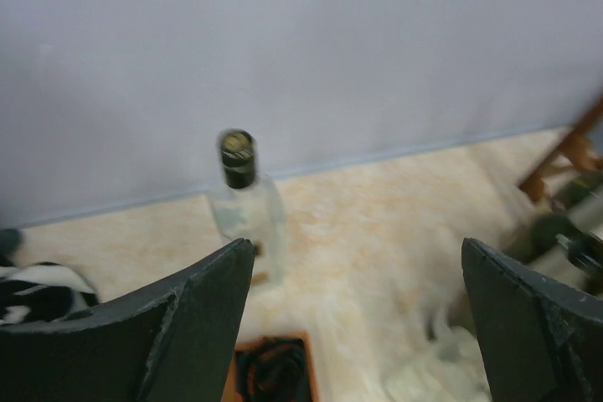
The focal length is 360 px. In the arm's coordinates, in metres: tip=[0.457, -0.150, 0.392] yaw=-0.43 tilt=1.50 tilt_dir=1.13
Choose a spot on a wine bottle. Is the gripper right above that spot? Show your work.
Wine bottle: pixel (244, 201)
Where the gripper would land: (313, 384)
Error right in the image ≈ -0.080 m
Error up in the image ≈ 0.123 m
Image right, in the arm's axes = (cos(yaw), sin(yaw)) = (cos(-0.43), sin(-0.43)) = (0.909, -0.417)
Image up, in the arm's axes = (-sin(yaw), cos(yaw)) = (0.417, 0.909)
Move = error right × image right + error up × image up = -0.080 × (0.909, -0.417) + 0.123 × (0.417, 0.909) = (-0.021, 0.145) m
New position = tip + move = (0.457, -0.150) + (-0.021, 0.145) = (0.436, -0.005) m
Length of the move = √((-0.021)² + 0.145²) = 0.147 m
Lined up (within 0.02 m)? 0.147 ≥ 0.02, so no
